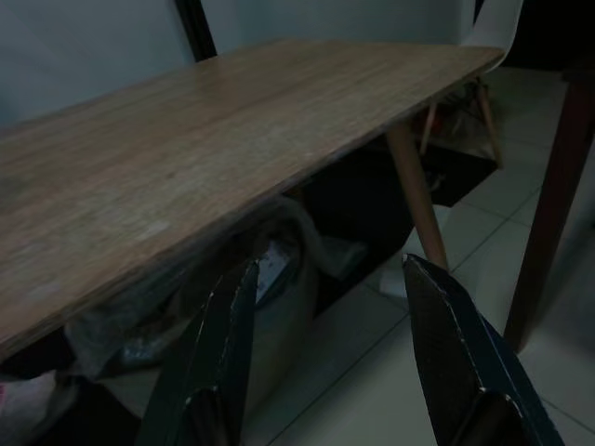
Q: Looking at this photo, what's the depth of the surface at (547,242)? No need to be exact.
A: 69 centimetres.
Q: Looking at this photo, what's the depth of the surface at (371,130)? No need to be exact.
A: 45 centimetres.
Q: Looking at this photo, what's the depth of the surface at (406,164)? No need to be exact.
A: 71 centimetres.
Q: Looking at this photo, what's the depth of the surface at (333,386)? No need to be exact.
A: 89 centimetres.
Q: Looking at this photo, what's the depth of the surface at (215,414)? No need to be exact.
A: 7 centimetres.
